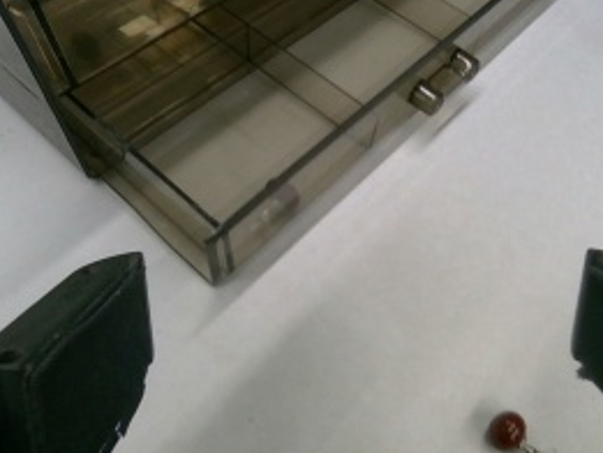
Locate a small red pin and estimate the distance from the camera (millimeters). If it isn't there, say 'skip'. (511, 431), 131 mm
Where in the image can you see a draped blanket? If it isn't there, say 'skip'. skip
